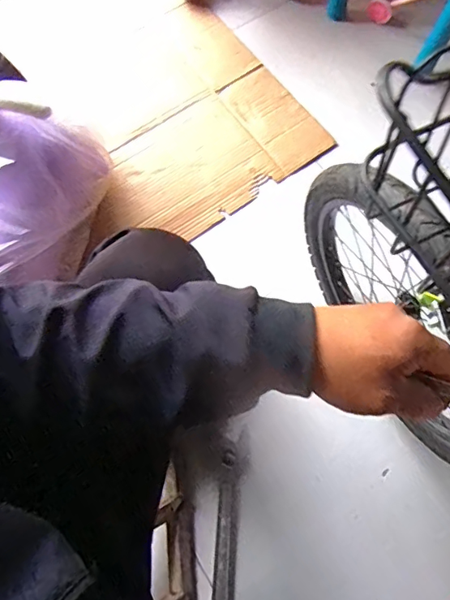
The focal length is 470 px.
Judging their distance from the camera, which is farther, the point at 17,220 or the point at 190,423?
the point at 17,220

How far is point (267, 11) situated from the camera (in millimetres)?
1100

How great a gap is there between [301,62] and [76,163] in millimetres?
659

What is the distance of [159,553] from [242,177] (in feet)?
2.21

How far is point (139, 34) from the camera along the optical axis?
1.47 metres

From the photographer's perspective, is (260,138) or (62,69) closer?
(260,138)

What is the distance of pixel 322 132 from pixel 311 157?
66 mm

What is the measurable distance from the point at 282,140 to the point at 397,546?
0.77m

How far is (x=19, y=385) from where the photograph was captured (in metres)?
0.32

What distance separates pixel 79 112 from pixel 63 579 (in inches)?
67.20

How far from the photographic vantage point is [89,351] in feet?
1.11

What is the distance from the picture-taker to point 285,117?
3.310ft

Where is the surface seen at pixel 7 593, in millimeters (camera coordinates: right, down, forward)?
(-107, 141, 272)

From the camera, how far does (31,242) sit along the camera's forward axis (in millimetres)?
783

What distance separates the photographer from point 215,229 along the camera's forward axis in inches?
38.04

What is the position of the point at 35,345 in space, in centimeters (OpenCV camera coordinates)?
(-12.6, 2.7, 33.1)

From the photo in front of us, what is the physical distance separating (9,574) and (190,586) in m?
0.60

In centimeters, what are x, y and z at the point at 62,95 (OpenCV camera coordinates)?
(-58.6, -73.7, 161.4)

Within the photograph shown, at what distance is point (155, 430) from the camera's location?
1.156ft

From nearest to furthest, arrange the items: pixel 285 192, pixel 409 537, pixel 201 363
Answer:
pixel 201 363 < pixel 409 537 < pixel 285 192

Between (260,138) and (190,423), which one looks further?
(260,138)

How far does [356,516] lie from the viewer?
0.85 meters

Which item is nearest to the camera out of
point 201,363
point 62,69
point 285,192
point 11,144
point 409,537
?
point 201,363
